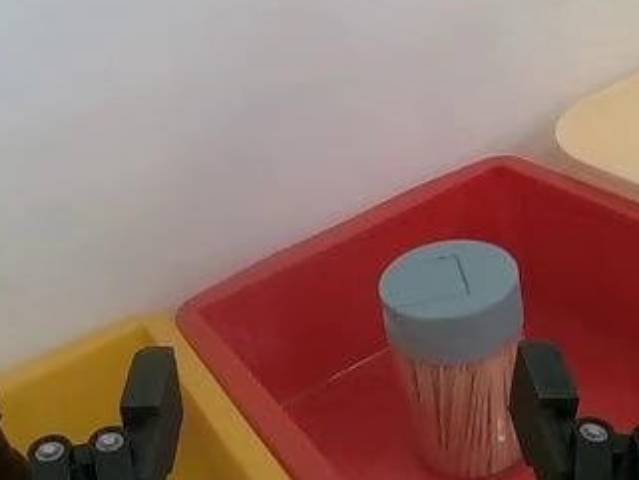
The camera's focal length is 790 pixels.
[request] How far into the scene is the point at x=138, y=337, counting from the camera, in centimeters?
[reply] 34.3
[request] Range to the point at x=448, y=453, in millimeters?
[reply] 310
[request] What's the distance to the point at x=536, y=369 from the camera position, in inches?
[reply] 6.4
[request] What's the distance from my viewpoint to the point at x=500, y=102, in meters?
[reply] 0.417
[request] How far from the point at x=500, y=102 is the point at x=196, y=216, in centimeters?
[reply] 17.4
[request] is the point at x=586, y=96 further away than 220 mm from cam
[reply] Yep
